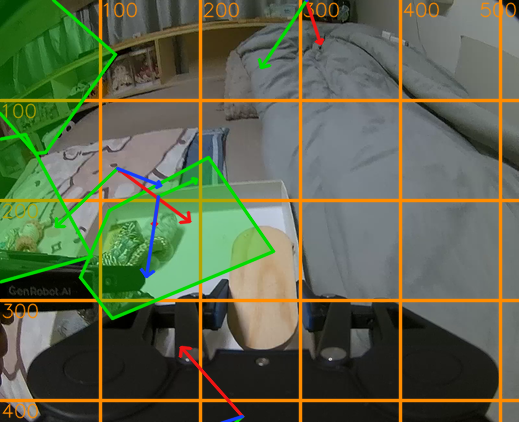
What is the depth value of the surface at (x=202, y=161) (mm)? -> approx. 515 mm
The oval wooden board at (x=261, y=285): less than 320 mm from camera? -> yes
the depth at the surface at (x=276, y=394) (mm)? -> approx. 43 mm
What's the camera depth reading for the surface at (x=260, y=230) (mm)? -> approx. 160 mm
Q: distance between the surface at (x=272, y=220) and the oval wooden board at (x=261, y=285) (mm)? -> approx. 255 mm
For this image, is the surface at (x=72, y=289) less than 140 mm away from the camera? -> yes
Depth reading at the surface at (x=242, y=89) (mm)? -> approx. 709 mm
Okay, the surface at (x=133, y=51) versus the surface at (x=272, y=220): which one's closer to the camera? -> the surface at (x=272, y=220)
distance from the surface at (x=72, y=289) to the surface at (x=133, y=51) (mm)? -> approx. 1340 mm
